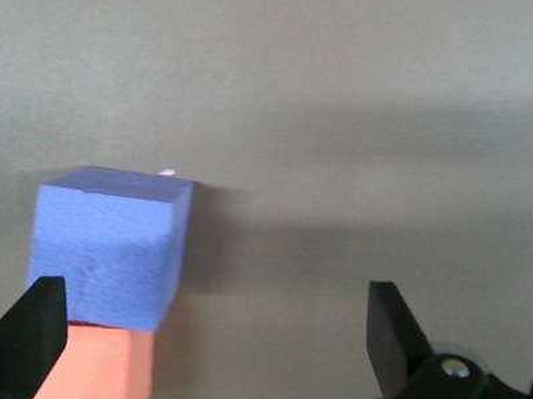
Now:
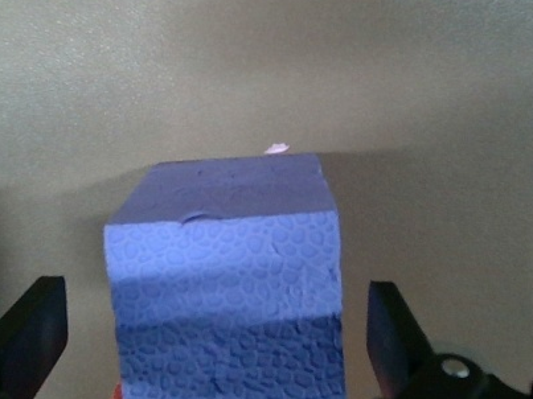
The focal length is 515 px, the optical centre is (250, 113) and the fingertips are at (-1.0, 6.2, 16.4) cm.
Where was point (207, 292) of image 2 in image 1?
[89, 235]
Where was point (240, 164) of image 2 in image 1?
[139, 176]
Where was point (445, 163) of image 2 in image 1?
[274, 203]
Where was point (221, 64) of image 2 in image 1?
[144, 111]
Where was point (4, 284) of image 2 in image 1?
out of view
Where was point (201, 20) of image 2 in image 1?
[138, 82]
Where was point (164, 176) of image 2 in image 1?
[90, 172]
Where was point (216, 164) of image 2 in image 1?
[125, 173]
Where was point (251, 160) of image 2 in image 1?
[148, 175]
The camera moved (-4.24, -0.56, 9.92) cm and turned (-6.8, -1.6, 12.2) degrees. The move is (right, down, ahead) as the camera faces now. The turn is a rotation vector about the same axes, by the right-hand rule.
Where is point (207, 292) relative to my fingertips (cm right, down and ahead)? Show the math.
In image 1: (89, 235)
Lens distortion: small
With the camera's turn undone = (89, 235) rotated by (6.8, 1.6, -12.2) degrees = (130, 200)
Disparity in y = 200 − 292 = -92 px
Pixels from centre = 200 − 113 = 87 px
Depth = (focal length × move down − pixels from centre × move ahead) / disparity = (515 × (-0.56) − 87 × 9.92) / (-92) = (-288.4 − 863.04) / (-92) = -1151.44 / (-92) = 12.5 cm
Right of the camera = (x − centre x) × depth / focal length = (207 − 250) × 12.5 / 515 = -1.0 cm
Down from the camera = (y − centre y) × depth / focal length = (292 − 113) × 12.5 / 515 = 4.3 cm
Offset = (right, down, depth) − fingertips = (-1.0, 4.3, 12.5) − (-1.0, 6.2, 16.4) = (0.0, -1.9, -3.9) cm
Would closing now pinch that exact spot? no
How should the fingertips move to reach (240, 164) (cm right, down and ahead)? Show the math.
In image 1: (139, 176)
Lens distortion: small
With the camera's turn undone = (139, 176) rotated by (6.8, 1.6, -12.2) degrees = (164, 135)
Disparity in x = 164 − 240 = -76 px
Pixels from centre = 164 − 250 = -86 px
Depth = (focal length × move right − pixels from centre × move ahead) / disparity = (515 × (-4.24) − (-86) × 9.92) / (-76) = (-2183.6 − (-853.12)) / (-76) = -1330.48 / (-76) = 17.5 cm
Right of the camera = (x − centre x) × depth / focal length = (240 − 250) × 17.5 / 515 = -0.3 cm
Down from the camera = (y − centre y) × depth / focal length = (164 − 113) × 17.5 / 515 = 1.7 cm
Offset = (right, down, depth) − fingertips = (-0.3, 1.7, 17.5) − (-1.0, 6.2, 16.4) = (0.7, -4.5, 1.1) cm
Would closing now pinch that exact spot? no
